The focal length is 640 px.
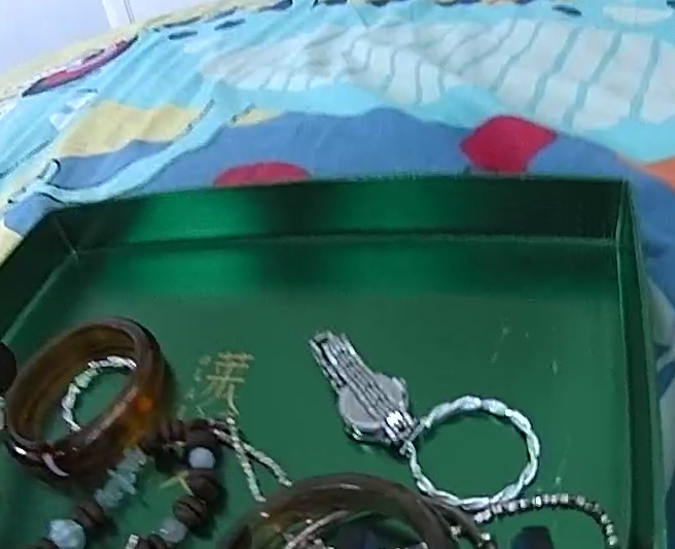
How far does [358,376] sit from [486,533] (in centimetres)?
6.8

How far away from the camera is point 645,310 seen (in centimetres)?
17.3

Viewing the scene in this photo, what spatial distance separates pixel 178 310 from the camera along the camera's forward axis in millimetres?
279

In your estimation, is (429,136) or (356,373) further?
(429,136)

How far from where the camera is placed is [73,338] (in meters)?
0.261

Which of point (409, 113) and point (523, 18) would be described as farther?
point (523, 18)

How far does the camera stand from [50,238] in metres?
0.332

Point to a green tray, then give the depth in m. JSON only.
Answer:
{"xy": [351, 219], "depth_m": 0.282}

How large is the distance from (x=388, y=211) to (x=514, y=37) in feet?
0.881

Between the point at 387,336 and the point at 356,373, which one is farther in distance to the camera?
the point at 387,336

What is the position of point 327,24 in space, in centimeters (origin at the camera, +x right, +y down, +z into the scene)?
(-1.7, -25.7, 61.3)

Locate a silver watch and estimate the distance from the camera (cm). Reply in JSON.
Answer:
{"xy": [366, 395], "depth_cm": 20.1}

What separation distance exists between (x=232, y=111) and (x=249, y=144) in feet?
0.251

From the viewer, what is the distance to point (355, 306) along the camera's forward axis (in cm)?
25.2

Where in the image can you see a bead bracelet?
(125, 539)

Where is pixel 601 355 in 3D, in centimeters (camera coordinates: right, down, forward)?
(9.0, 2.7, 20.2)

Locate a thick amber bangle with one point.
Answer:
(83,400)

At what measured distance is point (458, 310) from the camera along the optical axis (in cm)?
23.7

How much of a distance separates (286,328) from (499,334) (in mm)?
84

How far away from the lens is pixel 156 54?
70.3 cm

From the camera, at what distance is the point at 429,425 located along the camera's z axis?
0.637 ft
